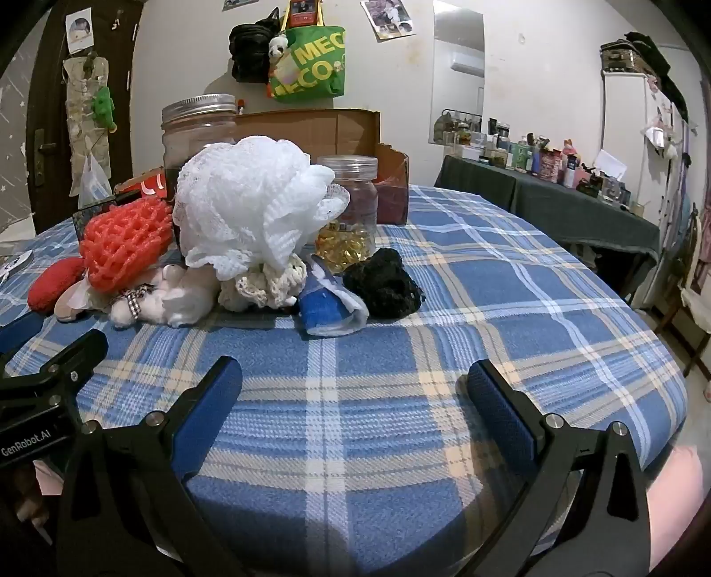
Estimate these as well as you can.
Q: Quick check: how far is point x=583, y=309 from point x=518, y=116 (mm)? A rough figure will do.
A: 1562 mm
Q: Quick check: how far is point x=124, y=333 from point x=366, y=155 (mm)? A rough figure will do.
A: 471 mm
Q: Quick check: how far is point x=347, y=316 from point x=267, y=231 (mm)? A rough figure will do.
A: 53 mm
